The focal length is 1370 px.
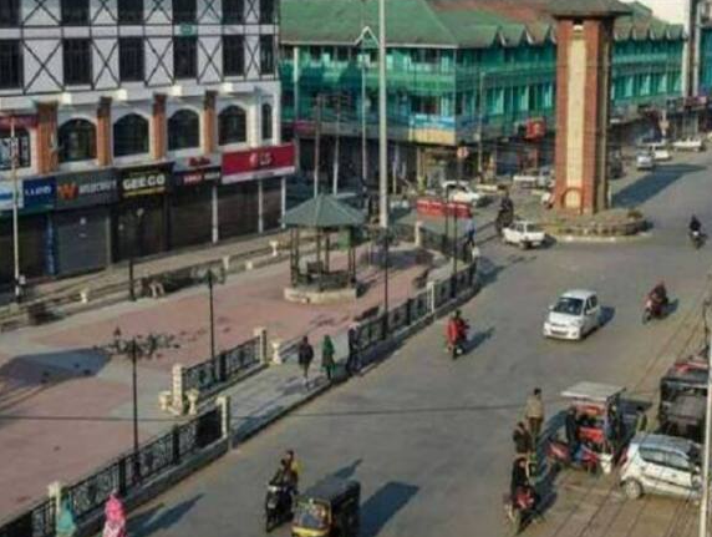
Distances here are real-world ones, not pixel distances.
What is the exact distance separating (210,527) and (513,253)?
35.4m

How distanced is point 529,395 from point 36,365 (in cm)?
1370

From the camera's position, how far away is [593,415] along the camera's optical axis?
30377 millimetres

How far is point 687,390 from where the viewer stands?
3275 cm

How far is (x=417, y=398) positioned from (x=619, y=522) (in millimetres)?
9848

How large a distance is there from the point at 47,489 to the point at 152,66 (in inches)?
1196

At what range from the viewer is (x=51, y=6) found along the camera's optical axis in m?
49.8

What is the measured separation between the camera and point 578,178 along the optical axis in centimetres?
6619

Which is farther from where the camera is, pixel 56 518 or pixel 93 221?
pixel 93 221

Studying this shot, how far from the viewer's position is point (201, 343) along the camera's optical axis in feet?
135

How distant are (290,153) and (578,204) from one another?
14382 millimetres

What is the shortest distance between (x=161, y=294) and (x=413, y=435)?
17.9 m

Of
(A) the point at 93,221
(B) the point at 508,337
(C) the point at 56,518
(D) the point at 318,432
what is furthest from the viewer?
(A) the point at 93,221

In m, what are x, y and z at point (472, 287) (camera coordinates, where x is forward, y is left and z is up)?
(50.10, -4.24, -0.68)

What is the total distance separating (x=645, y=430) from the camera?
32473 mm

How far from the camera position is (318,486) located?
24.8 metres

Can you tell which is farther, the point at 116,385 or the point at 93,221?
the point at 93,221

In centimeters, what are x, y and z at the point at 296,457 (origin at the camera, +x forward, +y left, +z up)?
(3065, 132, -422)

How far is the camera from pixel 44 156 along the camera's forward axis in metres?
50.0

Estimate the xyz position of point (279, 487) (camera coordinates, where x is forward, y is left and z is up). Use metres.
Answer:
(26.06, 1.45, -4.15)

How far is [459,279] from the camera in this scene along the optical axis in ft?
161

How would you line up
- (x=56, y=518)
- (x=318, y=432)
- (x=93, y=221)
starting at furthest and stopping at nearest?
(x=93, y=221)
(x=318, y=432)
(x=56, y=518)

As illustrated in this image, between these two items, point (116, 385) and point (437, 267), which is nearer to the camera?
point (116, 385)
